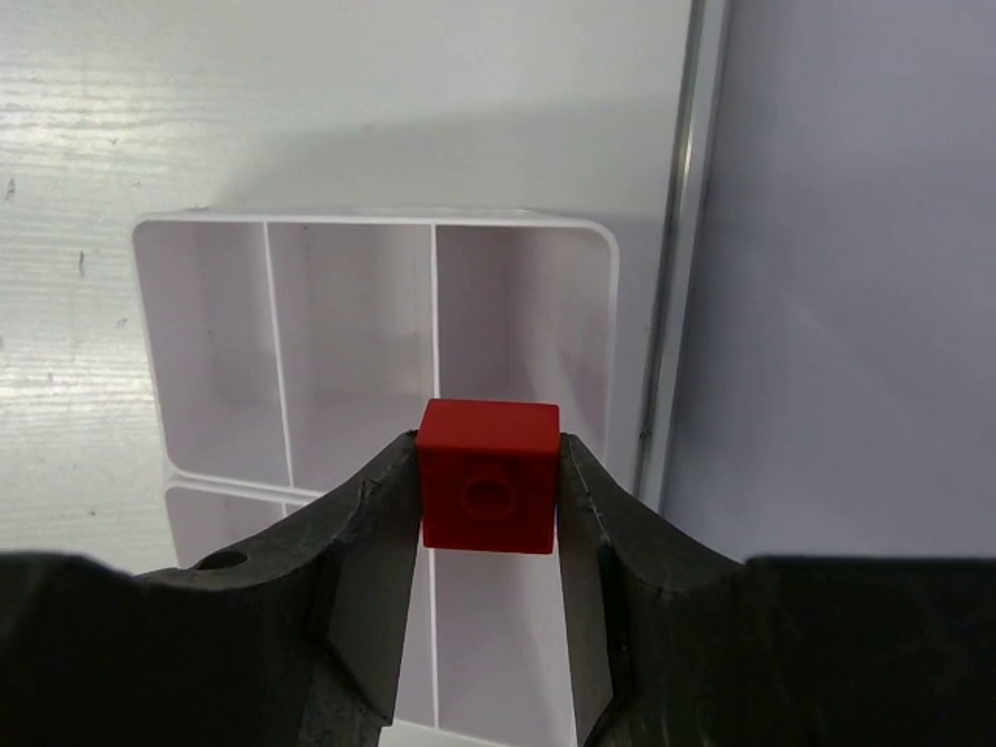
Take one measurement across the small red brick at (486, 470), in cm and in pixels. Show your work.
True size ≈ 3.5 cm
Endpoints: (482, 550), (490, 402)
Size in the image = √((490 - 482)² + (550 - 402)²) = 148 px
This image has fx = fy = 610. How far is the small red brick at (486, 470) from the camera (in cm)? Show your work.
Depth = focal length · true size / size in the image = 610 · 3.5 / 148 = 14.4 cm
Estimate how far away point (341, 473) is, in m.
0.226
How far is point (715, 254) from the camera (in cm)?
32.7
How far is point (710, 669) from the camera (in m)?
0.041
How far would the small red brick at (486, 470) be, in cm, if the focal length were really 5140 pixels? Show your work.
Depth = focal length · true size / size in the image = 5140 · 3.5 / 148 = 121.6 cm
